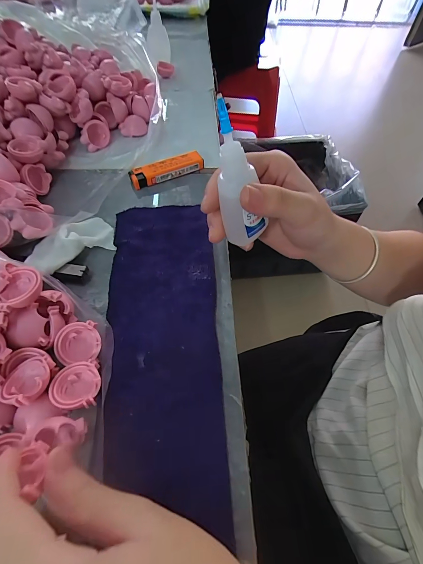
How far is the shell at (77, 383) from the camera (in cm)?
18.1
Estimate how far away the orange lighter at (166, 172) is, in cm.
31.2
